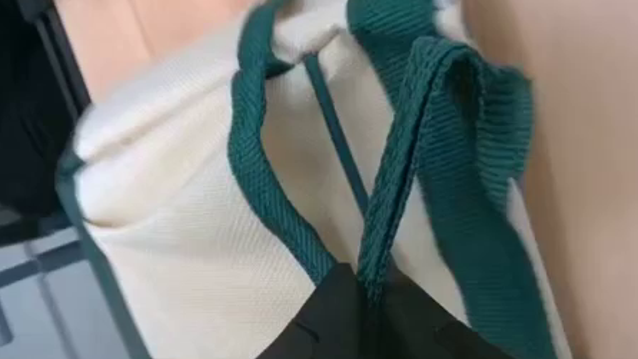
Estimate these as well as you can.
Say the depth of the spot at x=259, y=10. No need to be exact.
=> 6 inches
Camera distance of the spot at x=359, y=178? No need to be exact.
=> 6 inches
What's the camera's distance to the spot at x=488, y=23? No need to be exact.
=> 6 inches
Estimate depth: the spot at x=465, y=22. No need to be exact.
=> 6 inches
What's the distance from my viewpoint to the spot at x=469, y=305? No need to be exact.
=> 6 inches
